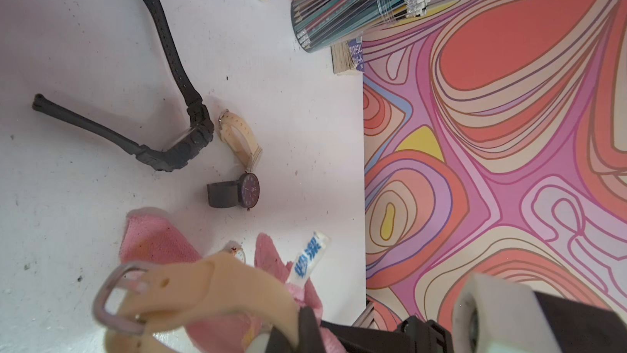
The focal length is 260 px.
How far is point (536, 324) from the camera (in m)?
0.09
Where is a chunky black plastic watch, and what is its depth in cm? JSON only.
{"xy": [169, 160], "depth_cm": 20.4}
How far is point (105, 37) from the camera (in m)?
0.20
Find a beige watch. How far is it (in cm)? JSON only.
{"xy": [231, 124], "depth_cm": 27.2}
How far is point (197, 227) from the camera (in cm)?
26.7
